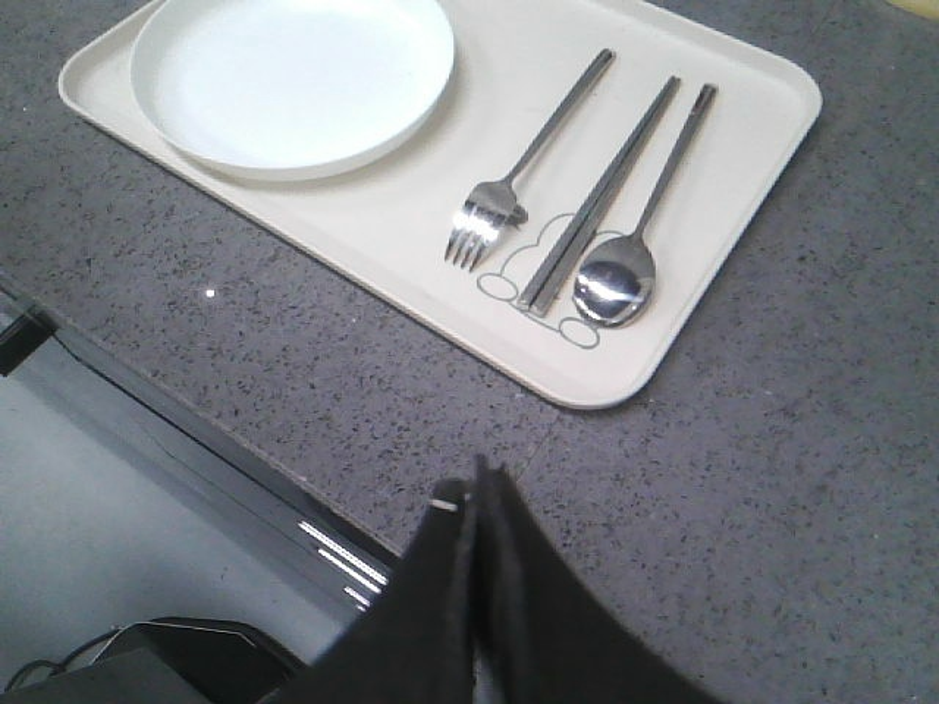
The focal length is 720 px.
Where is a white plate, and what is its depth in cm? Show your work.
Position in the image: (269, 88)
Edge pixels: (134, 90), (442, 90)
Size in pixels = 442 - 134 = 308 px
True size ≈ 17.2 cm
Depth = focal length * true size / size in pixels = 720 * 17.2 / 308 = 40.2 cm
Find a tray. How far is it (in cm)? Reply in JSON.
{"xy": [376, 220], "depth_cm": 37.9}
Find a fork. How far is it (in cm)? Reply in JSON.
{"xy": [490, 209], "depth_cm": 36.8}
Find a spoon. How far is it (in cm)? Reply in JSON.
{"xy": [614, 282], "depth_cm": 35.0}
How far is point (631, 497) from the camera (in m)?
0.305
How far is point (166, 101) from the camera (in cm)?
41.6
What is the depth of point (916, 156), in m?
0.407
